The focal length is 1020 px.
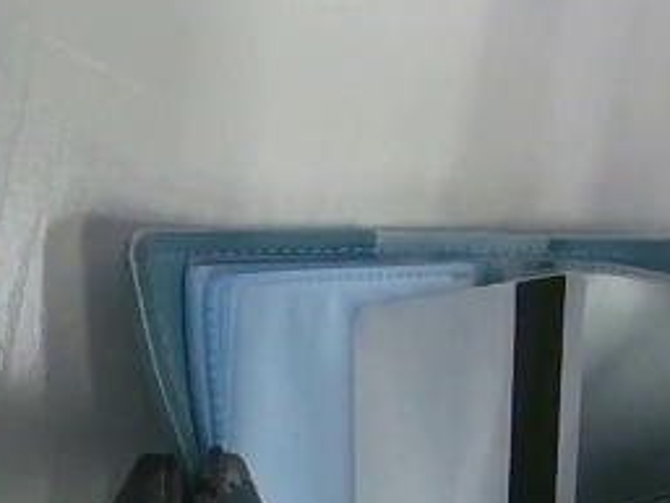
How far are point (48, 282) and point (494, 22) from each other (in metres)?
0.100

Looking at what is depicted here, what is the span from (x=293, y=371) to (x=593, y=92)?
9.9 cm

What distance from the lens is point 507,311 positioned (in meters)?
0.187

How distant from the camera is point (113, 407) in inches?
5.76

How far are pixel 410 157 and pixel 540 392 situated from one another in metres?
0.048

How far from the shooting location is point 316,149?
6.65 inches

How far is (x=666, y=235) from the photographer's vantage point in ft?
0.800

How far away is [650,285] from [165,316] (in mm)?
105

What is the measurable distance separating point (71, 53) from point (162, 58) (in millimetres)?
15

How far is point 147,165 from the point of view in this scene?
0.146 m

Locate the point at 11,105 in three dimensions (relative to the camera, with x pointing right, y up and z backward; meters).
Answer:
(-0.042, 0.019, -0.131)

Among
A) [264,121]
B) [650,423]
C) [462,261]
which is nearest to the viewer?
[264,121]

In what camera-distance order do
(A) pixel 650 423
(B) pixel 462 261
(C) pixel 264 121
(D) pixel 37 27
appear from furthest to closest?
(A) pixel 650 423 → (B) pixel 462 261 → (C) pixel 264 121 → (D) pixel 37 27

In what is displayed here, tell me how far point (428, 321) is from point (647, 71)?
91 millimetres

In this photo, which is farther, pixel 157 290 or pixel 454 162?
pixel 454 162

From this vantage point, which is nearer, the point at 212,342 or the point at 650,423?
the point at 212,342

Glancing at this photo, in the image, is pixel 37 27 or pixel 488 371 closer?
pixel 37 27

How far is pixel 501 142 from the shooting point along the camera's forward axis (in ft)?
0.660

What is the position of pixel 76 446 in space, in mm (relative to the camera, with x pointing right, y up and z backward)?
(-37, -28, -143)

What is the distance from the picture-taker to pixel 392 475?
17.4cm

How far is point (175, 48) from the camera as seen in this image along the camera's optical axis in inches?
5.82

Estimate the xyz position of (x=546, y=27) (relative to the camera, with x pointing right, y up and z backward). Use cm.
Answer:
(3.9, 4.2, -20.6)

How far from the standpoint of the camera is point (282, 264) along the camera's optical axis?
0.157 meters
